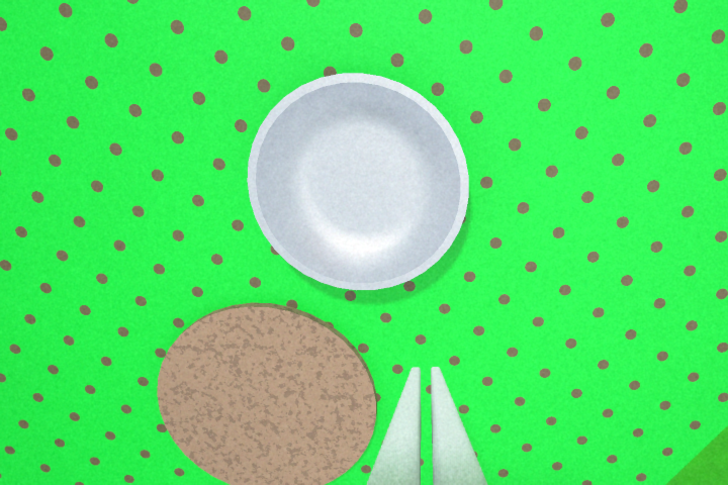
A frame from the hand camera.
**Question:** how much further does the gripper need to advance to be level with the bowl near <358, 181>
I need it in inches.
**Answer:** 2.9 in.

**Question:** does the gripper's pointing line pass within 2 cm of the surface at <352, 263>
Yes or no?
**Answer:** No.

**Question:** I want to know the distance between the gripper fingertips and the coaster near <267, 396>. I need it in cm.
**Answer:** The gap is 11.7 cm.

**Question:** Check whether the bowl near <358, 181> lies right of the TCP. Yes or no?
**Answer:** No.

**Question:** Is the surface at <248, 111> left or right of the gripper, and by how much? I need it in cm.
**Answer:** About 6.6 cm to the left, I think.

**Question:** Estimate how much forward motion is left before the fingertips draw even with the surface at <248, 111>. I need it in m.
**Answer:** Approximately 0.080 m.

